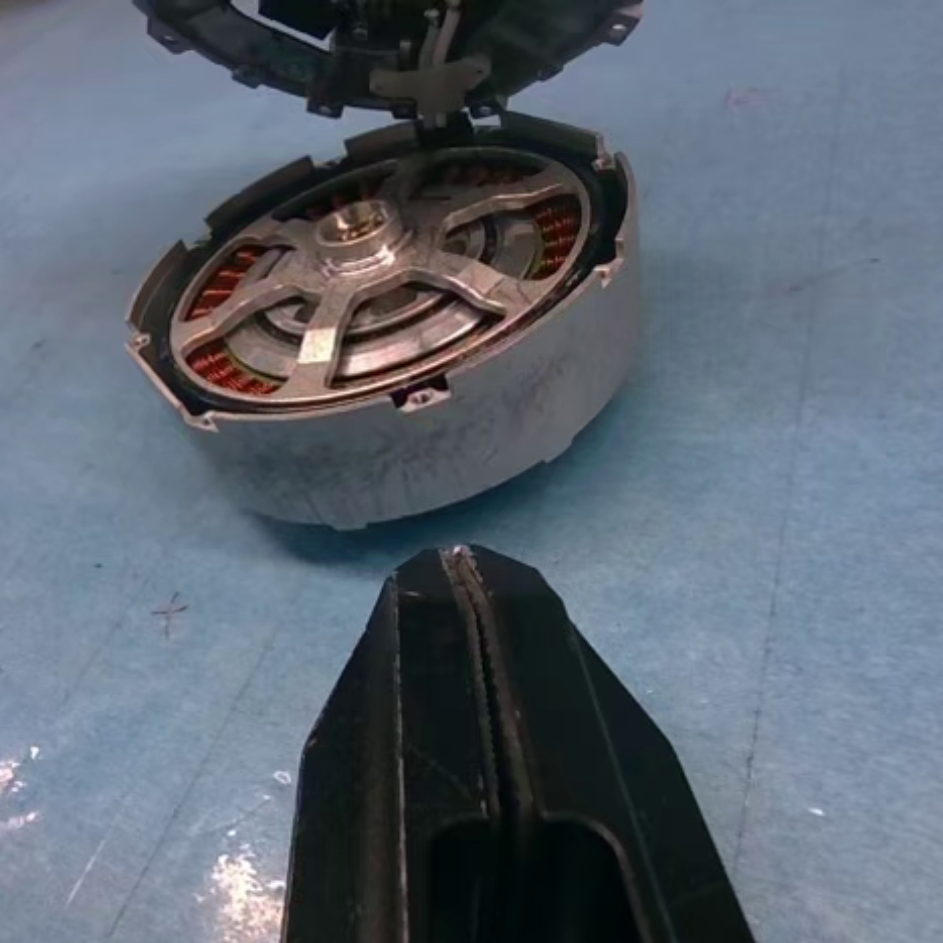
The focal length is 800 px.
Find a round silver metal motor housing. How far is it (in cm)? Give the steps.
Pixel: (394, 328)
Endpoints: (179, 410), (636, 227)
Size in the image = sqrt((636 - 179)**2 + (410 - 227)**2) = 492 px
Real size ~ 8.0 cm
Distance from the camera = focal length * real size / size in the image = 800 * 8.0 / 492 = 13.0 cm
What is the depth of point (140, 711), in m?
0.135
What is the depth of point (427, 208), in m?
0.154
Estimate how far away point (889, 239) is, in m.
0.152
